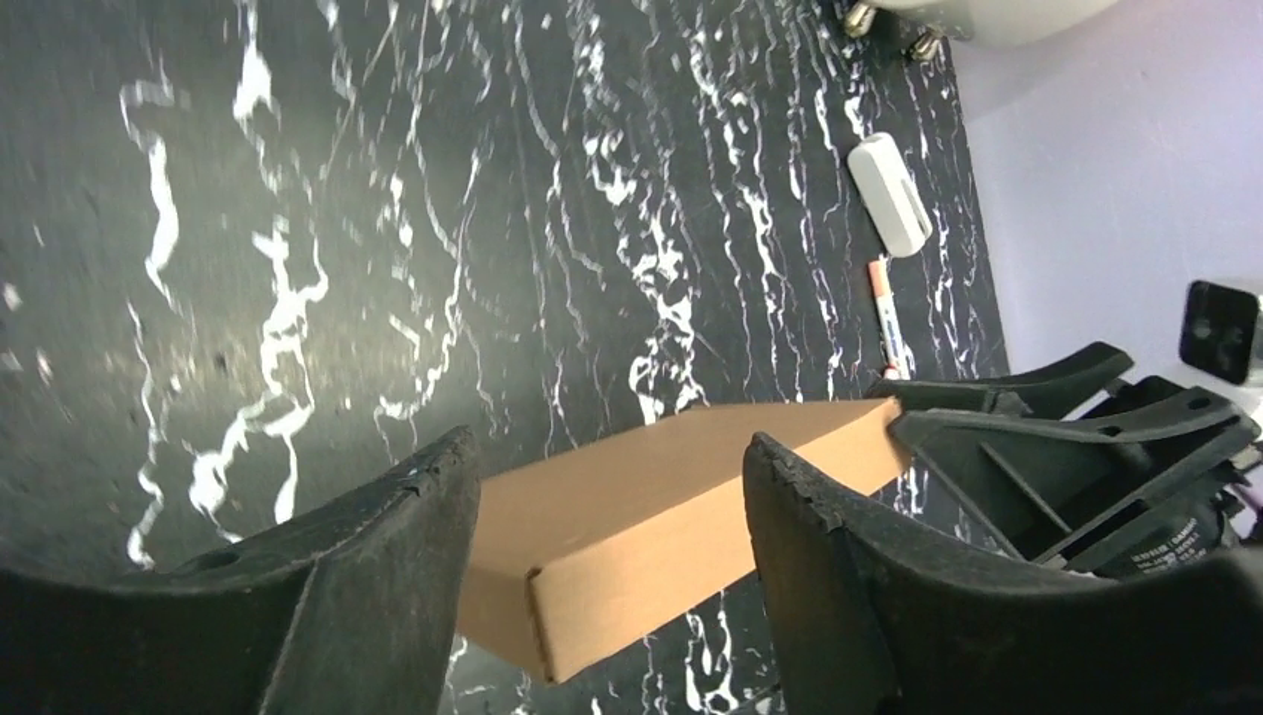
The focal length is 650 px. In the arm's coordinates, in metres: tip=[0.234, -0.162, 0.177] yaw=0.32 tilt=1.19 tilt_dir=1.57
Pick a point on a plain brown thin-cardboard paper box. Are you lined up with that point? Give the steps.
Plain brown thin-cardboard paper box: pixel (611, 536)
Going straight down, the gripper lands at: (376, 466)
Offset right in the image ≈ 0.024 m
Offset up in the image ≈ -0.024 m
Image right, in the arm's axes = (cos(yaw), sin(yaw)) = (cos(0.32), sin(0.32)) = (0.949, 0.315)
Image up, in the arm's axes = (-sin(yaw), cos(yaw)) = (-0.315, 0.949)
Move = offset right · image right + offset up · image up = 0.024 · (0.949, 0.315) + (-0.024) · (-0.315, 0.949) = (0.030, -0.015) m
Target = tip + move = (0.234, -0.162) + (0.030, -0.015) = (0.264, -0.177) m
Length of the move = √(0.030² + (-0.015)²) = 0.034 m
Lined up (within 0.02 m)? 0.034 ≥ 0.02, so no
